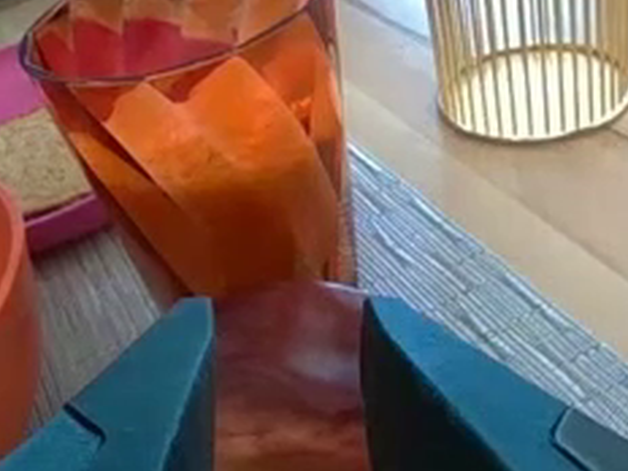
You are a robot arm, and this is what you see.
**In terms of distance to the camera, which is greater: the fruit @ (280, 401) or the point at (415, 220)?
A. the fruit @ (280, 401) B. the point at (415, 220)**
B. the point at (415, 220)

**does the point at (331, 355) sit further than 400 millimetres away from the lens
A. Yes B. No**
B. No

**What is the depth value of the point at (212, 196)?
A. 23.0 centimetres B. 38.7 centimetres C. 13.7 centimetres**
A. 23.0 centimetres

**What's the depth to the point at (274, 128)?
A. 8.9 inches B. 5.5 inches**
A. 8.9 inches

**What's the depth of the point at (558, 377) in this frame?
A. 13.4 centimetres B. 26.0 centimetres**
B. 26.0 centimetres

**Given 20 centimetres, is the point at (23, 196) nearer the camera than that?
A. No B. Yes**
A. No

